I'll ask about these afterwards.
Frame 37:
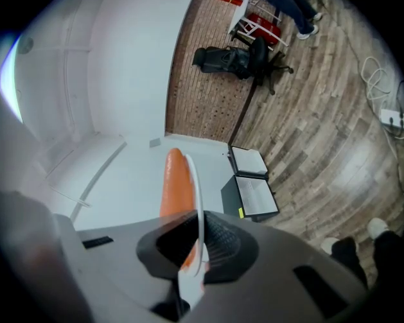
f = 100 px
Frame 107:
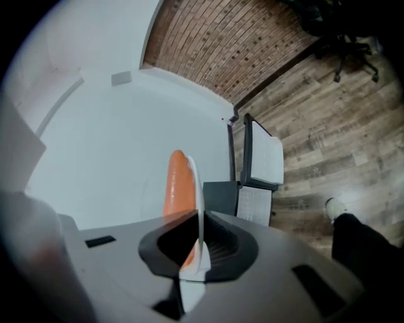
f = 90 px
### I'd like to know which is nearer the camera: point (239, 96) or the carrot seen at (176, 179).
the carrot seen at (176, 179)

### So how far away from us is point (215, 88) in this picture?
1.036 metres

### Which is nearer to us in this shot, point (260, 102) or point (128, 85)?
point (128, 85)

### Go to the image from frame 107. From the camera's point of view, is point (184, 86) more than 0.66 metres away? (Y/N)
Y

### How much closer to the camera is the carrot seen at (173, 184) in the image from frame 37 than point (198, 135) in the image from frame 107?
0.845 metres

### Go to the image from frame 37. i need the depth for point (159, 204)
0.949 metres

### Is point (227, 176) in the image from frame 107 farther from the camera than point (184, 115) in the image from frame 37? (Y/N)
N

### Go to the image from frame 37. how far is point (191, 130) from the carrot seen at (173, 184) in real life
1.825 metres

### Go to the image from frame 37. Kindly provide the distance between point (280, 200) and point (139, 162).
1.846 metres

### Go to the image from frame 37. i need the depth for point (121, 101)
1.176 metres

